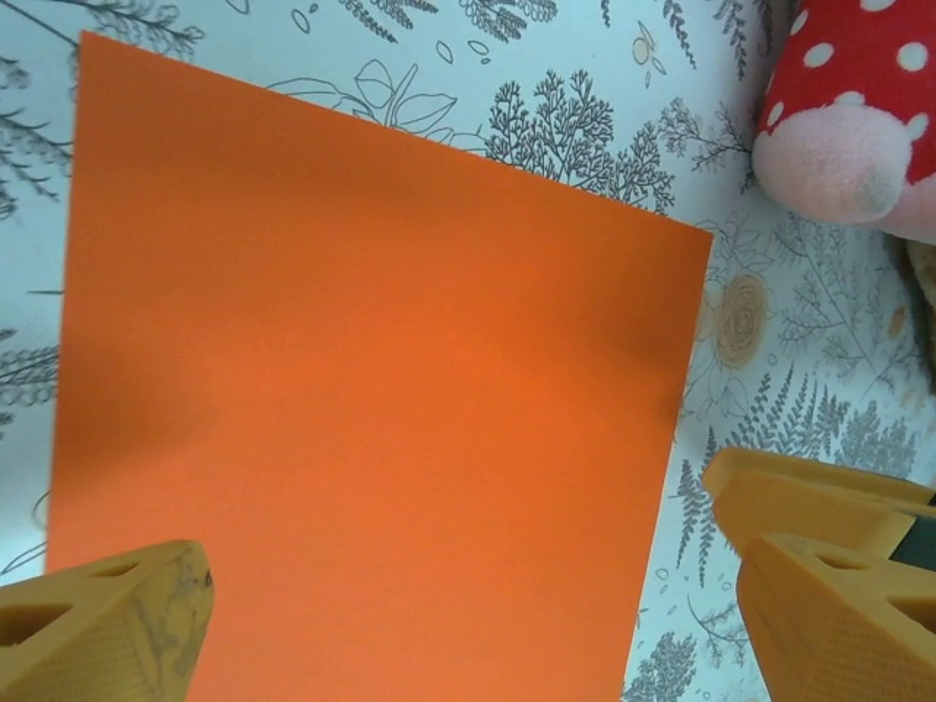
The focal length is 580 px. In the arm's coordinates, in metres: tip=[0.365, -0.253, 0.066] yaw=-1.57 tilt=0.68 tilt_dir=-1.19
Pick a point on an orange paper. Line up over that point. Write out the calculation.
Orange paper: pixel (375, 361)
Spot straight below the gripper: (333, 461)
Gap right in the picture ≈ 0.012 m
Gap up in the picture ≈ 0.023 m
Picture right, in the arm's axes = (cos(yaw), sin(yaw)) = (cos(-1.57), sin(-1.57)) = (0.001, -1.000)
Picture up, in the arm's axes = (-sin(yaw), cos(yaw)) = (1.000, 0.001)
Move = gap right × picture right + gap up × picture up = 0.012 × (0.001, -1.000) + 0.023 × (1.000, 0.001) = (0.023, -0.012) m
Goal = tip + move = (0.365, -0.253) + (0.023, -0.012) = (0.388, -0.265) m
Length of the move = √(0.023² + (-0.012)²) = 0.026 m
Lined up already (within 0.02 m)? 0.026 ≥ 0.02, so no
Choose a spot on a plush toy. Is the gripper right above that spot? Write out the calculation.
Plush toy: pixel (846, 130)
Spot straight below the gripper: (333, 461)
Gap right in the picture ≈ 0.147 m
Gap up in the picture ≈ 0.080 m
Picture right, in the arm's axes = (cos(yaw), sin(yaw)) = (cos(-1.57), sin(-1.57)) = (0.001, -1.000)
Picture up, in the arm's axes = (-sin(yaw), cos(yaw)) = (1.000, 0.001)
Move = gap right × picture right + gap up × picture up = 0.147 × (0.001, -1.000) + 0.080 × (1.000, 0.001) = (0.080, -0.147) m
Goal = tip + move = (0.365, -0.253) + (0.080, -0.147) = (0.445, -0.400) m
Length of the move = √(0.080² + (-0.147)²) = 0.167 m
Lined up (within 0.02 m)? 0.167 ≥ 0.02, so no
